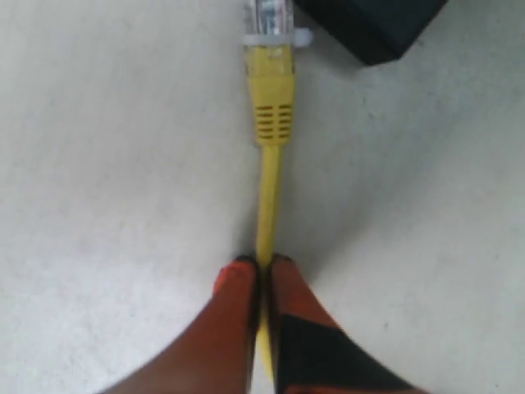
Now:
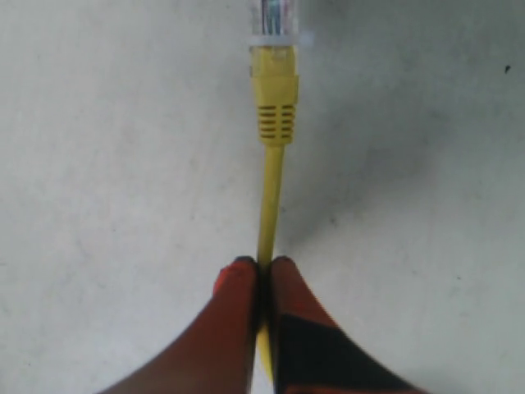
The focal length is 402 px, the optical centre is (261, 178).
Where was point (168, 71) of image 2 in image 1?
[226, 138]
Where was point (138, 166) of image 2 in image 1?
[173, 247]
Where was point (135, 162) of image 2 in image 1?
[170, 243]
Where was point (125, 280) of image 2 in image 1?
hidden
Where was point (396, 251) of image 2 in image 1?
[450, 362]
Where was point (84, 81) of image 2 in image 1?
[112, 136]
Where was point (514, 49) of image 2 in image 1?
out of view
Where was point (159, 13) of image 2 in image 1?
[223, 62]
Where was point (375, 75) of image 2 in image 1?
[469, 175]
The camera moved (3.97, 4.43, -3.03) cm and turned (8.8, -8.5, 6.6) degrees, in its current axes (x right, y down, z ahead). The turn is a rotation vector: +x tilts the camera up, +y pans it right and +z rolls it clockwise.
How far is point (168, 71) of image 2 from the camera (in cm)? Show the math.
Same point in image 1: (226, 138)
Lens distortion: small
Corrected for the turn = (226, 138) rotated by (-8.8, 8.5, -6.6) degrees = (285, 201)
Parallax in y = 201 − 71 = 130 px
Pixels from centre = 201 − 178 = 23 px
Depth = (focal length × move down − pixels from centre × move ahead) ÷ parallax = (402 × 4.43 − 23 × (-3.03)) ÷ 130 = (1780.86 − (-69.69)) ÷ 130 = 1850.55 ÷ 130 = 14.2 cm
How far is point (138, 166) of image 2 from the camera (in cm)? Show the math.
Same point in image 1: (173, 247)
Lens distortion: small
Corrected for the turn = (173, 247) rotated by (-8.8, 8.5, -6.6) degrees = (244, 317)
Parallax in y = 317 − 166 = 151 px
Pixels from centre = 317 − 178 = 139 px
Depth = (focal length × move down − pixels from centre × move ahead) ÷ parallax = (402 × 4.43 − 139 × (-3.03)) ÷ 151 = (1780.86 − (-421.17)) ÷ 151 = 2202.03 ÷ 151 = 14.6 cm
